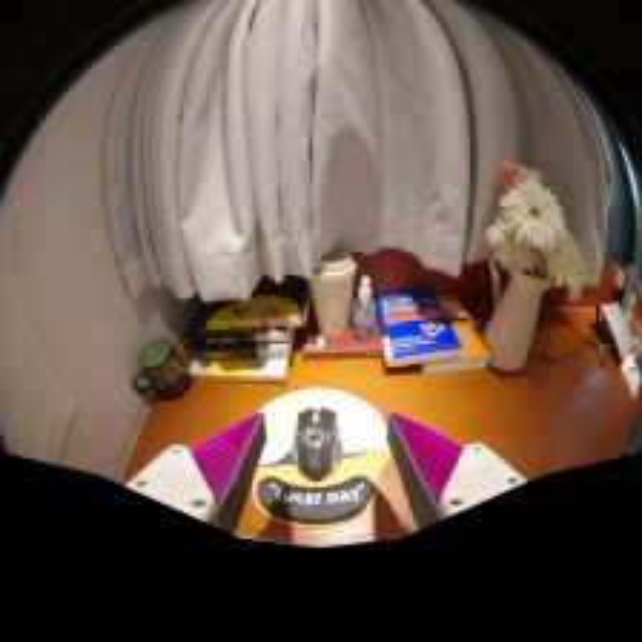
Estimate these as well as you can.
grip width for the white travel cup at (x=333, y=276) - 3 inches
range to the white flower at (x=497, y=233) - 12 inches
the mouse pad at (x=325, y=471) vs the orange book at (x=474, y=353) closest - the mouse pad
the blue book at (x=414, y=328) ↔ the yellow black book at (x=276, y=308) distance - 11 inches
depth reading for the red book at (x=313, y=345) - 20 inches
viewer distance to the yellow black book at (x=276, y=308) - 20 inches
